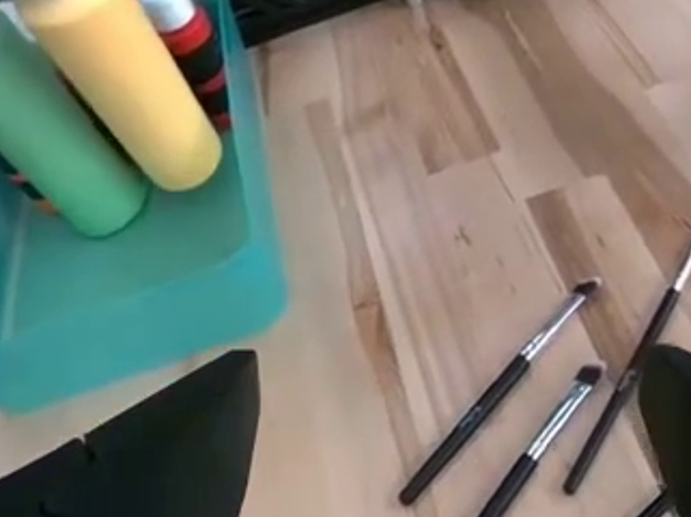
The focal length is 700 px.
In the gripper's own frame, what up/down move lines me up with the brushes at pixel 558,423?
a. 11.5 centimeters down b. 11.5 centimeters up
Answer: a
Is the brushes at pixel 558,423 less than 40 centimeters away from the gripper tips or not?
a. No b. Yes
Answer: b
